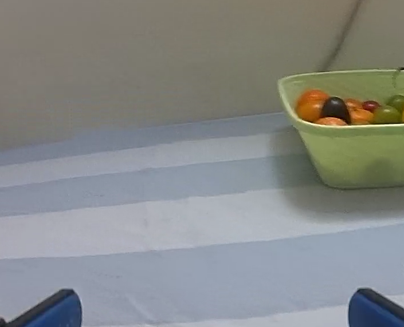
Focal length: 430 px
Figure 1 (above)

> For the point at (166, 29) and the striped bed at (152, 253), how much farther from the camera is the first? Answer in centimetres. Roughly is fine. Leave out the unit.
18
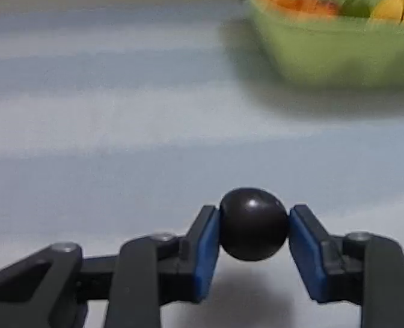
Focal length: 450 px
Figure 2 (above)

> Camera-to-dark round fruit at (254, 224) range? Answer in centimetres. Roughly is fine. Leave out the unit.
14
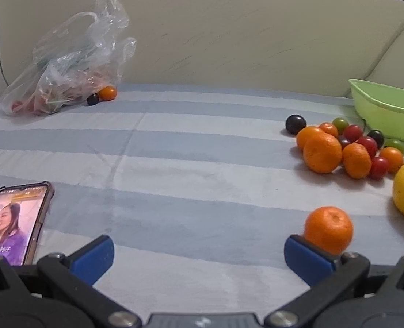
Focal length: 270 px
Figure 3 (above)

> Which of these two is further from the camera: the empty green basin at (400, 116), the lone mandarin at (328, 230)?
empty green basin
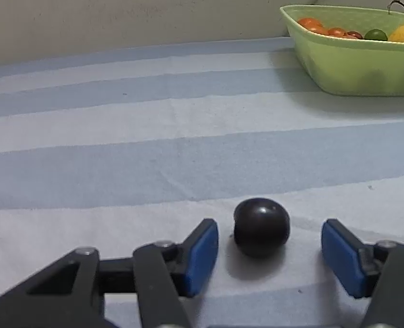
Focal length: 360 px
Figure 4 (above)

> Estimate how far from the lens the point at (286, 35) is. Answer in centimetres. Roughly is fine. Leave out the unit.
45
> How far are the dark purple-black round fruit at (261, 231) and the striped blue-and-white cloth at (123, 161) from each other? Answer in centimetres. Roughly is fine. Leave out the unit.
11
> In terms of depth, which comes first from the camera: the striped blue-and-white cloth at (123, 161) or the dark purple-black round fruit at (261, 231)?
dark purple-black round fruit
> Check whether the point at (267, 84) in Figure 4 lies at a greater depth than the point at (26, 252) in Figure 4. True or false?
true
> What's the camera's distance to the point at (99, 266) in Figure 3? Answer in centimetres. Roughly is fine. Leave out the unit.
11
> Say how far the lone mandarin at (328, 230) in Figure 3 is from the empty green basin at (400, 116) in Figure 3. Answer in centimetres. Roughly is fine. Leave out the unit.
25
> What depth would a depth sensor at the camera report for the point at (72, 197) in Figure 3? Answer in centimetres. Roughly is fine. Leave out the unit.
24
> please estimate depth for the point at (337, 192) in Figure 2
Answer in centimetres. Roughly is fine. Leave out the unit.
21
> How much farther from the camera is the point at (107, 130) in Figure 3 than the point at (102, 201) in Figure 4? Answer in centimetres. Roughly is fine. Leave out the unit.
16
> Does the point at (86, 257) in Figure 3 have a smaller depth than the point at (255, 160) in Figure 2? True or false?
true
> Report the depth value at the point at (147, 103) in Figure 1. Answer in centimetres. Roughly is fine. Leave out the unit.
47
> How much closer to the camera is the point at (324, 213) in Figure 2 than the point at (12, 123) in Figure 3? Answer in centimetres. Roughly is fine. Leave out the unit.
19
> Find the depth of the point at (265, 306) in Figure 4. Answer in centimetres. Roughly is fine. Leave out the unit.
14
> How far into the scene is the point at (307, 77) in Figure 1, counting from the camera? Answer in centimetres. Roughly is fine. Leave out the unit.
40
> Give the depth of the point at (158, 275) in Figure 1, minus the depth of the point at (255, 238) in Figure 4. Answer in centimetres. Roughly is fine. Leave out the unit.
9
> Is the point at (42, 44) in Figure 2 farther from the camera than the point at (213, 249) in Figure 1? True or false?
true
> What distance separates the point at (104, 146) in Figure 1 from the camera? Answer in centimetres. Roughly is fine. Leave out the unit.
44
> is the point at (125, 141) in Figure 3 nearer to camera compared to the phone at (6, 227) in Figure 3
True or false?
false
